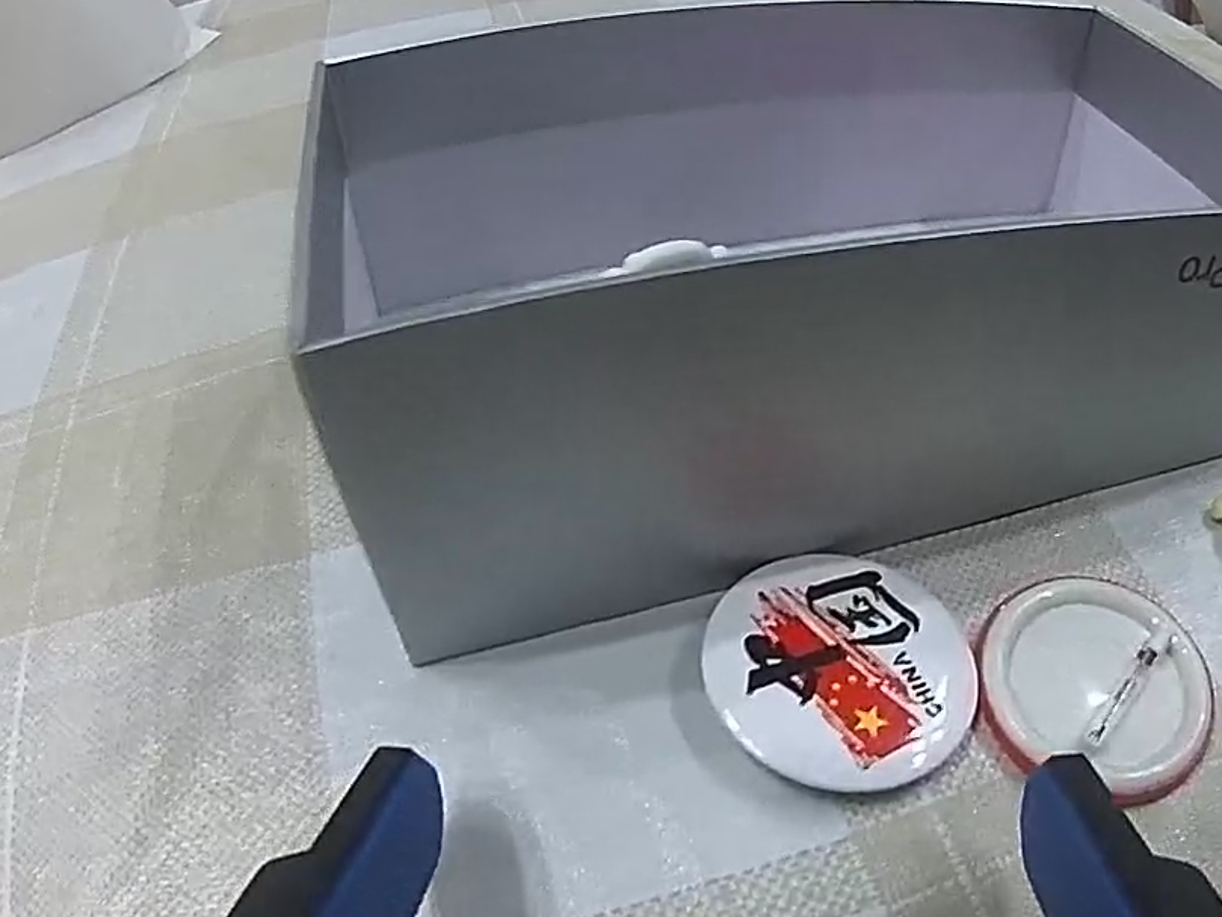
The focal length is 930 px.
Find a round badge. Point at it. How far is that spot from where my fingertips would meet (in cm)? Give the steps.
Where the fingertips would meet: at (724, 777), depth ≈ 13.1 cm
Round badge: at (839, 673), depth ≈ 13.6 cm
Ahead = object depth − fingertip depth = 13.6 − 13.1 = 0.5 cm
Right of the fingertips ≈ 1.7 cm
Down from the fingertips ≈ -1.4 cm
Distance = √(ahead² + right² + down²) = √(0.5² + 1.7² + (-1.4)²) = 2.3 cm
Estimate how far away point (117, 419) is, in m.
0.177
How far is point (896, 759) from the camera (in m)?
0.128
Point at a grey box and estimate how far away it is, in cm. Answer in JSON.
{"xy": [1023, 263], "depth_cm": 11.8}
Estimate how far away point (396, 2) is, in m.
0.359
